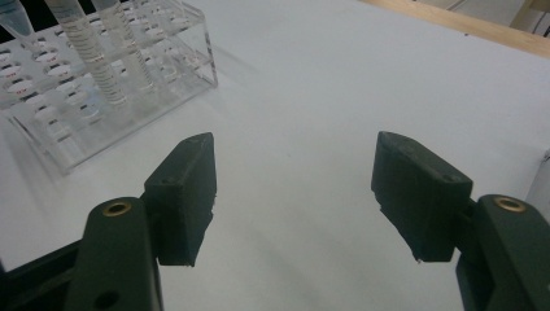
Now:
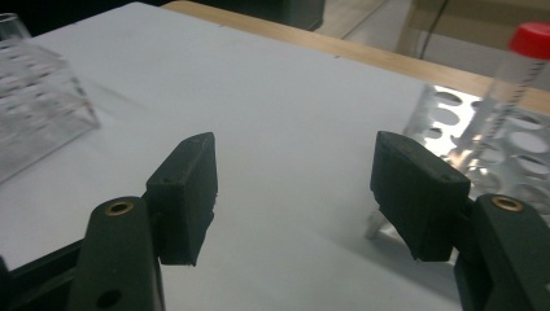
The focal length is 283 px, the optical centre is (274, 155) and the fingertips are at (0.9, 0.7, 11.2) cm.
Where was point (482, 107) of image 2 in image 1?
out of view
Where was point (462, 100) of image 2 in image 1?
out of view
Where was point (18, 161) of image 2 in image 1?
[150, 110]
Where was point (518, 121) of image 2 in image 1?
out of view
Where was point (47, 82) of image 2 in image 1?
[180, 36]
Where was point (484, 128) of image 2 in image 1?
out of view
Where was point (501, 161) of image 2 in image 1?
out of view
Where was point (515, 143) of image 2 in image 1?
out of view
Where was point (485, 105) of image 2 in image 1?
out of view
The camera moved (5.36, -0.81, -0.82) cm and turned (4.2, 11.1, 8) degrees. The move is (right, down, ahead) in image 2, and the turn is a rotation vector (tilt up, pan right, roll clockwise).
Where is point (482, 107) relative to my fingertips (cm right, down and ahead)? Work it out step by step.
Same point in image 1: out of view, so can't triangulate
Estimated depth ≈ 16.2 cm
Right of the camera ≈ 12.1 cm
Down from the camera ≈ -2.8 cm
From the fingertips = (right, down, depth) - fingertips = (12.1, -2.8, 16.2) - (0.9, 0.7, 11.2) = (11.2, -3.5, 5.0) cm
Between the fingers? no
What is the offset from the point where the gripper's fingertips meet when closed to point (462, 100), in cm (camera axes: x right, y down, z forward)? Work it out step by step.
Same point in image 1: out of view, so can't triangulate
Estimated depth ≈ 19.7 cm
Right of the camera = (x - centre x) × depth / focal length = (462 - 274) × 19.7 / 283 = 13.1 cm
Down from the camera = (y - centre y) × depth / focal length = (100 - 155) × 19.7 / 283 = -3.8 cm
From the fingertips = (right, down, depth) - fingertips = (13.1, -3.8, 19.7) - (0.9, 0.7, 11.2) = (12.2, -4.5, 8.5) cm
Between the fingers? no
